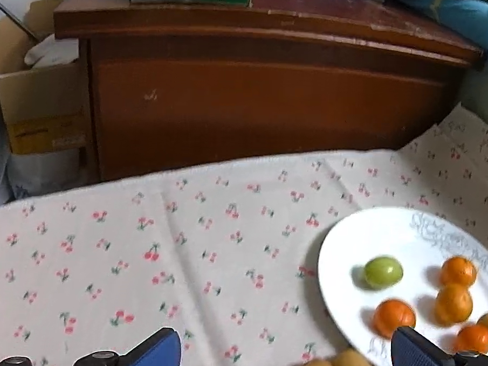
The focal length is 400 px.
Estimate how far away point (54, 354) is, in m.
0.236
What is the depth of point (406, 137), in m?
0.515
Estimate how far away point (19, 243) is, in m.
0.291
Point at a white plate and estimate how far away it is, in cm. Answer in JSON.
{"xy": [419, 240], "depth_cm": 38.9}
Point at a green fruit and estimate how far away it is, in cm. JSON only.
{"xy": [383, 271], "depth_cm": 32.2}
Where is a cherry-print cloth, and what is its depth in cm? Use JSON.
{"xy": [206, 251], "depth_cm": 33.1}
